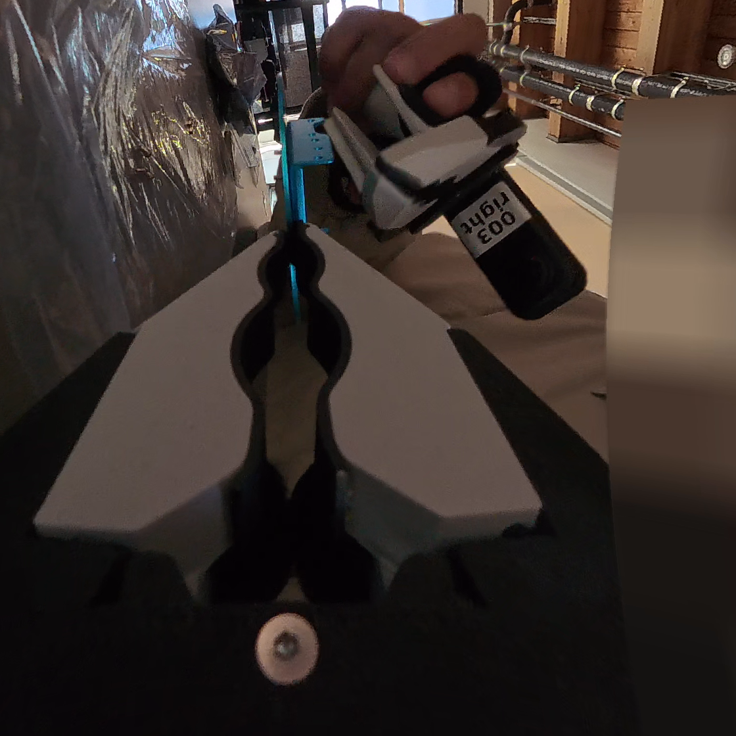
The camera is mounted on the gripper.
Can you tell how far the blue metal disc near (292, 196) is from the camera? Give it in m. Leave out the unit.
0.132

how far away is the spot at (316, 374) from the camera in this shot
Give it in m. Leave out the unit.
0.360

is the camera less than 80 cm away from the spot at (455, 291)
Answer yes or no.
Yes

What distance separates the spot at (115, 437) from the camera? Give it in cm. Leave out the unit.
7.4

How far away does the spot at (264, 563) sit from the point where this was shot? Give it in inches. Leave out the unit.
8.4

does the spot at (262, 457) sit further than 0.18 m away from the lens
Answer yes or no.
No

